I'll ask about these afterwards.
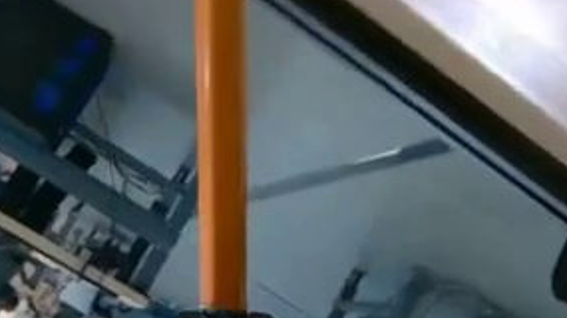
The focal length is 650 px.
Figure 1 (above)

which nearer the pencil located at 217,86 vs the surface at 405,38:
the pencil located at 217,86
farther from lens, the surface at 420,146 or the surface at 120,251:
the surface at 120,251
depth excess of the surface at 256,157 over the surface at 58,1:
49 centimeters
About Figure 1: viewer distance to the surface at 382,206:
273 centimeters
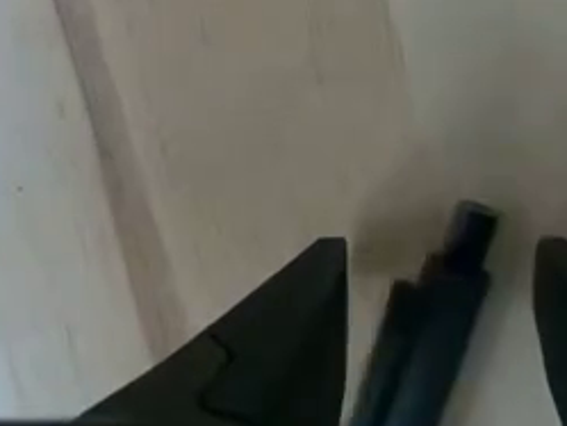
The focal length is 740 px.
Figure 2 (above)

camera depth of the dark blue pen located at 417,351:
10 centimeters
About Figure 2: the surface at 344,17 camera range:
9 centimeters
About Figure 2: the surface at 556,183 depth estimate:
9 centimeters
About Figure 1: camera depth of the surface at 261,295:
481 centimeters
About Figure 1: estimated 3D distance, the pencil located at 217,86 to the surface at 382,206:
268 centimeters
